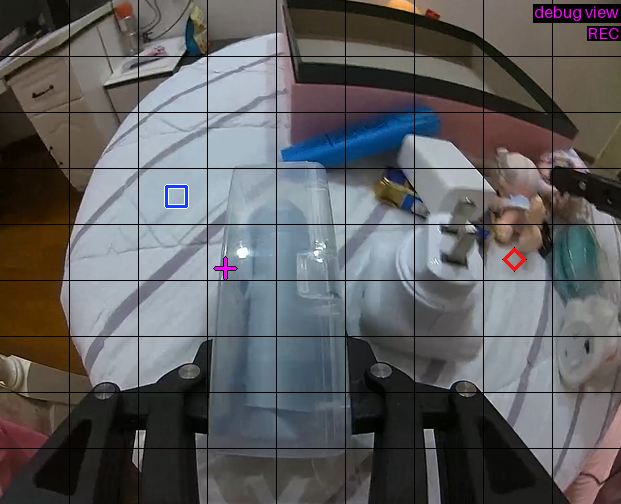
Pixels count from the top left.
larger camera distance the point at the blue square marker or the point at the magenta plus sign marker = point at the blue square marker
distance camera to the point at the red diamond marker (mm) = 153
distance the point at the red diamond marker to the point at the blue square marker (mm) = 212
